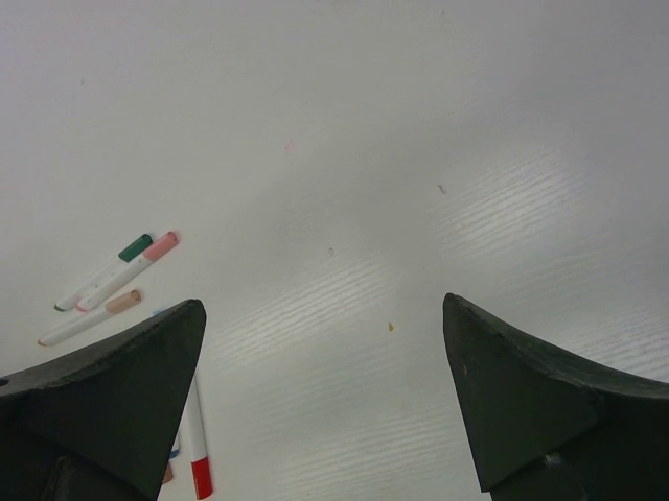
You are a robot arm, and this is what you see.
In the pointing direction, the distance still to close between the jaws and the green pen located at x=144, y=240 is one hundred fifty-eight millimetres.
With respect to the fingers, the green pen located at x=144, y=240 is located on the left.
